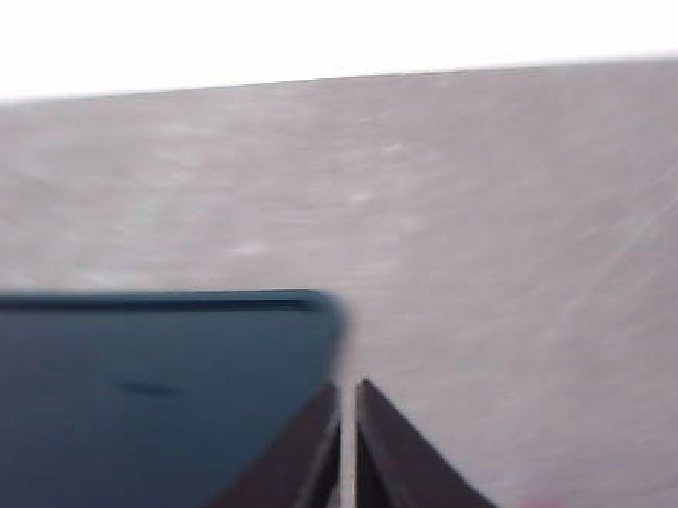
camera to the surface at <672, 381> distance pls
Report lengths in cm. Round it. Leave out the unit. 30
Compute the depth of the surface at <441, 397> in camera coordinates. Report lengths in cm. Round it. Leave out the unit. 31
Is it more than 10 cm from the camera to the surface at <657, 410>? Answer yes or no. yes
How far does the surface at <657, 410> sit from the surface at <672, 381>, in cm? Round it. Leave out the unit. 2
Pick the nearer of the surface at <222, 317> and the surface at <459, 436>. surface at <459, 436>
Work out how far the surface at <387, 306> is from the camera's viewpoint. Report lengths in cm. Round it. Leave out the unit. 37
